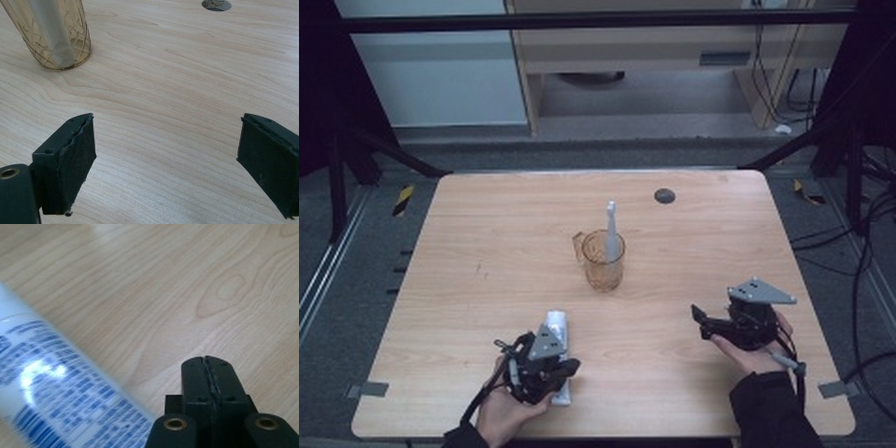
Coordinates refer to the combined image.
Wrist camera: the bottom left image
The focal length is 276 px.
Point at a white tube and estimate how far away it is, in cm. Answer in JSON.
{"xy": [35, 384], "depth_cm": 10.3}
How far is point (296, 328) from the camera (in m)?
0.164
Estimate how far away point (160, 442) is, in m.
0.064
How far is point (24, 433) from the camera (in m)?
0.101
